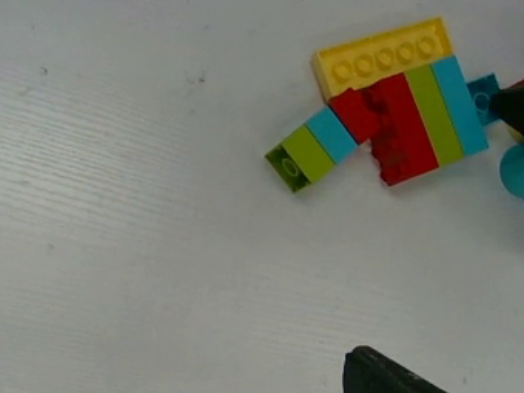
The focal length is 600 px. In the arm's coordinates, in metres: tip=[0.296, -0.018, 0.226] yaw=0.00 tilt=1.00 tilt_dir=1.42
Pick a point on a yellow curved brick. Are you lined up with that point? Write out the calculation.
Yellow curved brick: at (358, 63)
Spot straight below the gripper: (98, 351)
Offset right in the picture ~ 0.156 m
Offset up in the picture ~ 0.181 m
Picture right, in the arm's axes = (cos(yaw), sin(yaw)) = (cos(0.00), sin(0.00)) = (1.000, 0.000)
Picture up, in the arm's axes = (-sin(yaw), cos(yaw)) = (0.000, 1.000)
Move = offset right * picture right + offset up * picture up = 0.156 * (1.000, 0.000) + 0.181 * (0.000, 1.000) = (0.156, 0.181) m
Target = tip + move = (0.296, -0.018) + (0.156, 0.181) = (0.452, 0.163) m
Length of the move = sqrt(0.156**2 + 0.181**2) = 0.239 m
Lined up (within 0.02 m)? 0.239 >= 0.02, so no
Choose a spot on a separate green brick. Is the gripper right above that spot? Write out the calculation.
Separate green brick: at (424, 85)
Spot straight below the gripper: (98, 351)
Offset right in the picture ~ 0.191 m
Offset up in the picture ~ 0.163 m
Picture right, in the arm's axes = (cos(yaw), sin(yaw)) = (cos(0.00), sin(0.00)) = (1.000, 0.000)
Picture up, in the arm's axes = (-sin(yaw), cos(yaw)) = (0.000, 1.000)
Move = offset right * picture right + offset up * picture up = 0.191 * (1.000, 0.000) + 0.163 * (0.000, 1.000) = (0.191, 0.163) m
Target = tip + move = (0.296, -0.018) + (0.191, 0.163) = (0.487, 0.145) m
Length of the move = sqrt(0.191**2 + 0.163**2) = 0.251 m
Lined up (within 0.02 m)? 0.251 >= 0.02, so no
